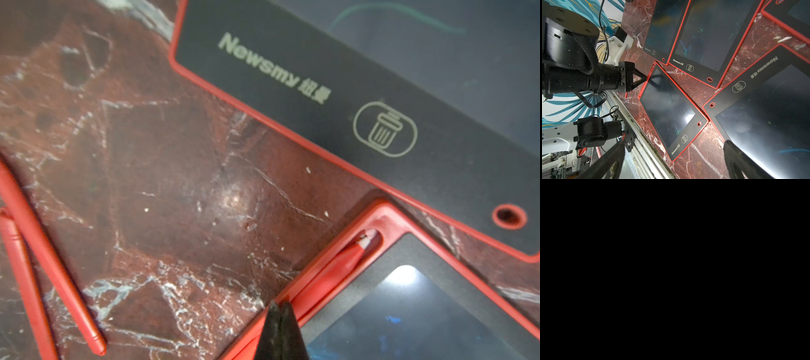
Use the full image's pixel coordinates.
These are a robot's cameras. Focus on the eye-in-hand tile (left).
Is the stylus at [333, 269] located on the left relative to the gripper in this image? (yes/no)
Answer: No
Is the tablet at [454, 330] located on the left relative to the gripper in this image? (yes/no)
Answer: No
